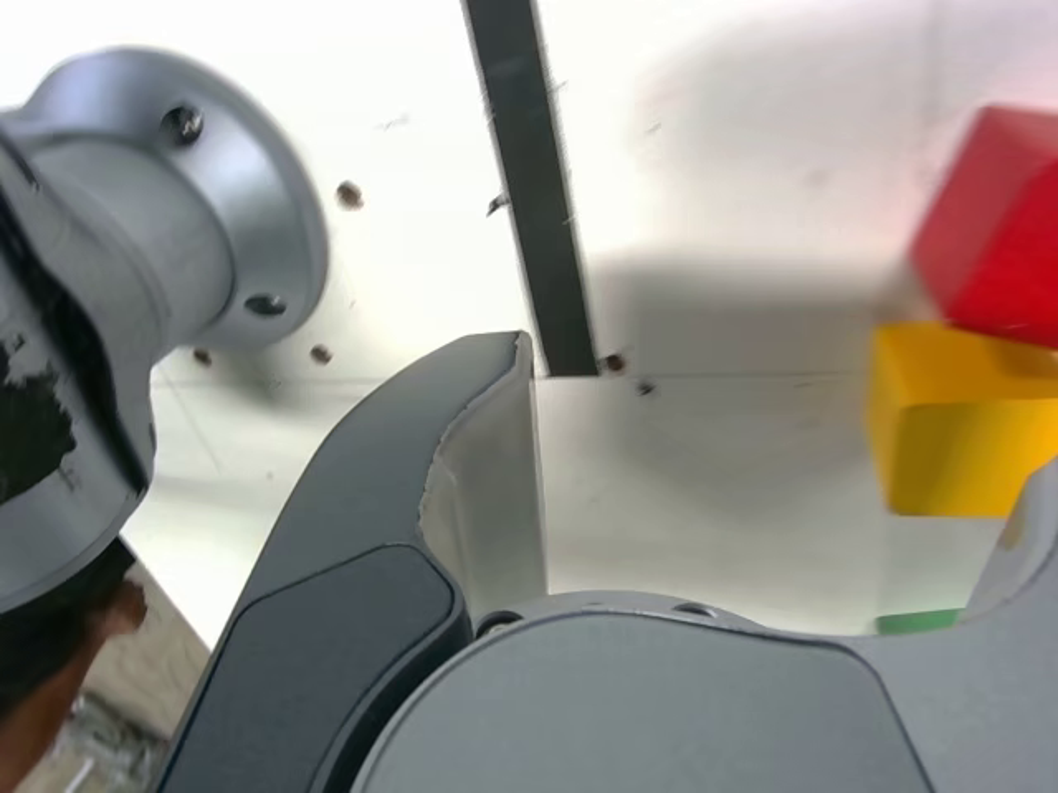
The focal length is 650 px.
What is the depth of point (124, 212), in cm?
17.5
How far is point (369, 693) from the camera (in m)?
0.061
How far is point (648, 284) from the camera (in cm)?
20.1
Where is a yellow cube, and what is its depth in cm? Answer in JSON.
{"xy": [964, 415], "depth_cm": 15.8}
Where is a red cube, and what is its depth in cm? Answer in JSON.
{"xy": [996, 228], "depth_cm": 13.5}
